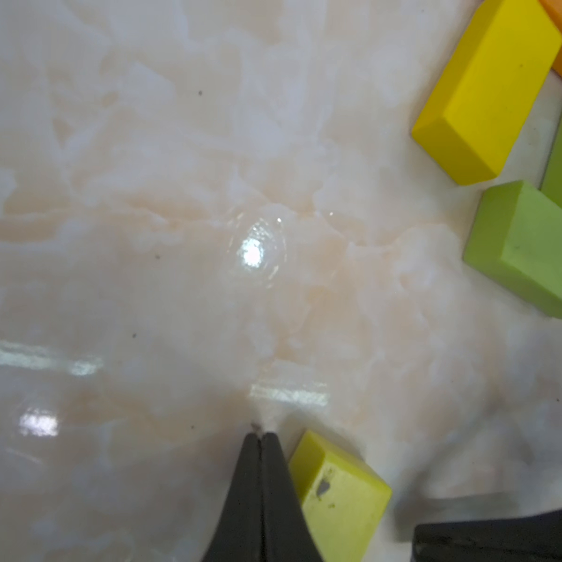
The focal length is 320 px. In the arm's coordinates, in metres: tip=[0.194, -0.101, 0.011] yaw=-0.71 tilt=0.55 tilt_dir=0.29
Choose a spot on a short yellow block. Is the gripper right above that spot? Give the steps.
Short yellow block: at (343, 494)
Where the gripper would land: (259, 446)
Offset right in the picture ≈ 0.019 m
Offset up in the picture ≈ -0.007 m
Picture right, in the arm's axes = (cos(yaw), sin(yaw)) = (cos(-0.71), sin(-0.71)) = (0.758, -0.652)
Picture up, in the arm's axes = (-sin(yaw), cos(yaw)) = (0.652, 0.758)
Move = offset right * picture right + offset up * picture up = 0.019 * (0.758, -0.652) + (-0.007) * (0.652, 0.758) = (0.010, -0.018) m
New position = tip + move = (0.194, -0.101) + (0.010, -0.018) = (0.204, -0.119) m
Length of the move = sqrt(0.010^2 + (-0.018)^2) = 0.021 m
Lined up (within 0.02 m)? 0.021 >= 0.02, so no
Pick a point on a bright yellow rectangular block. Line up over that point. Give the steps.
Bright yellow rectangular block: at (483, 96)
Where the gripper would land: (259, 446)
Offset right in the picture ≈ 0.072 m
Offset up in the picture ≈ 0.104 m
Picture right, in the arm's axes = (cos(yaw), sin(yaw)) = (cos(-0.71), sin(-0.71)) = (0.758, -0.652)
Picture up, in the arm's axes = (-sin(yaw), cos(yaw)) = (0.652, 0.758)
Move = offset right * picture right + offset up * picture up = 0.072 * (0.758, -0.652) + 0.104 * (0.652, 0.758) = (0.122, 0.032) m
New position = tip + move = (0.194, -0.101) + (0.122, 0.032) = (0.316, -0.069) m
Length of the move = sqrt(0.122^2 + 0.032^2) = 0.126 m
Lined up already (within 0.02 m)? 0.126 >= 0.02, so no
